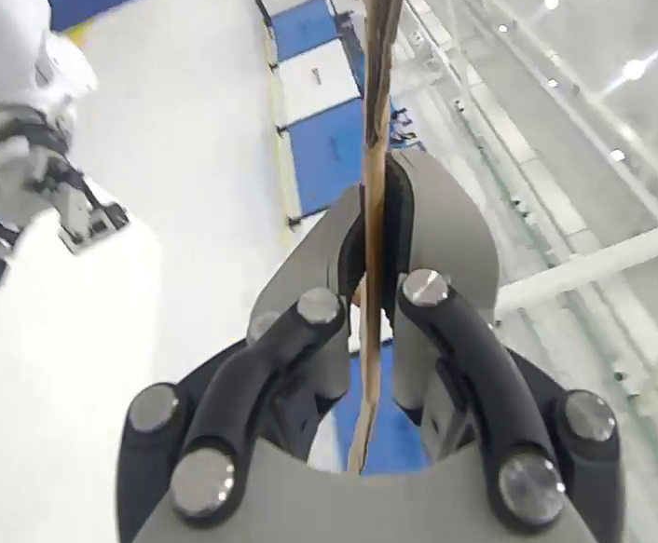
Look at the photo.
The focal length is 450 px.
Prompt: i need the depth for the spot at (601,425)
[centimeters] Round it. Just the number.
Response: 7

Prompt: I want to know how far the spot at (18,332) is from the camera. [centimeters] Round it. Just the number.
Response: 62

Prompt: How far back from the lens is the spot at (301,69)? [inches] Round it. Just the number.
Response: 193

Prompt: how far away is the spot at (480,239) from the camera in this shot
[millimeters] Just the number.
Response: 98

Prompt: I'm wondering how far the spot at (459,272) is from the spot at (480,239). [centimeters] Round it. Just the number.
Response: 1

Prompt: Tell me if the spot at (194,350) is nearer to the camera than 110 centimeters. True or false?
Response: False.

